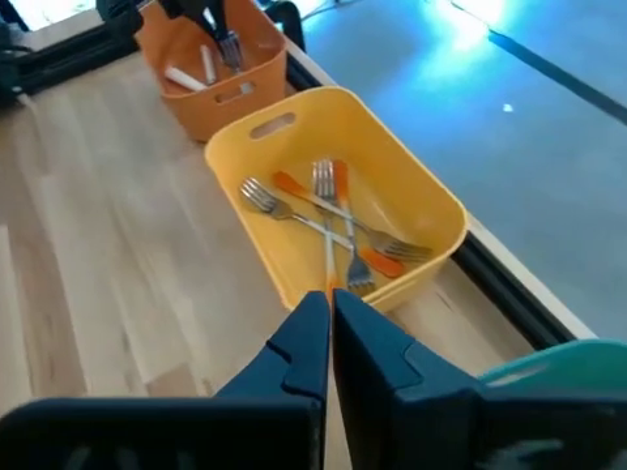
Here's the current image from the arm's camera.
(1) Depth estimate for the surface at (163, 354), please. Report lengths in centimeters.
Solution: 34.5 centimetres.
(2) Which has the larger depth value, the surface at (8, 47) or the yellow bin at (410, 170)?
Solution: The surface at (8, 47).
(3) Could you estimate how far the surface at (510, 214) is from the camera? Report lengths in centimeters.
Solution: 142.6 centimetres.
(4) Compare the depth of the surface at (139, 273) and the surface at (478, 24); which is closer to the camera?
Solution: The surface at (139, 273).
